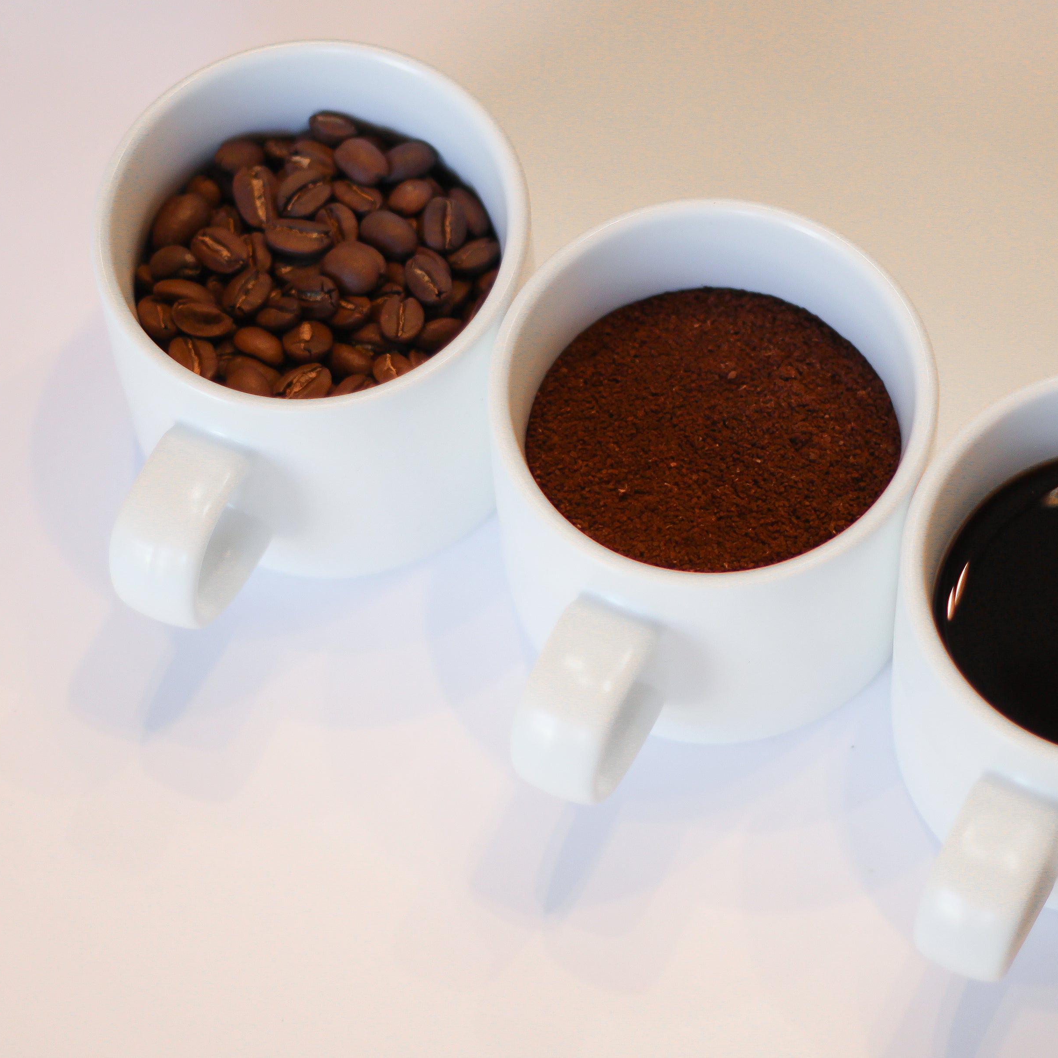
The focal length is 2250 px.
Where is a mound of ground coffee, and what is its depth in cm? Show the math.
Location: (713, 433)
Edges: (525, 433), (897, 433)
Apparent span = 897 − 525 = 372 px
Physical span ≈ 6.9 cm
Distance from the camera = focal length × physical span ÷ apparent span = 2250 × 6.9 ÷ 372 = 41.7 cm
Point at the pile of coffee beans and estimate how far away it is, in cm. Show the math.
Location: (316, 260)
Edges: (139, 294), (490, 227)
Apparent span = √((490 − 139)² + (294 − 227)²) = 357 px
Physical span ≈ 7.0 cm
Distance from the camera = focal length × physical span ÷ apparent span = 2250 × 7.0 ÷ 357 = 44.1 cm
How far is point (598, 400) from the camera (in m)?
0.42
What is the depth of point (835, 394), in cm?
42.5
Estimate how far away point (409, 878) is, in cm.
42.0
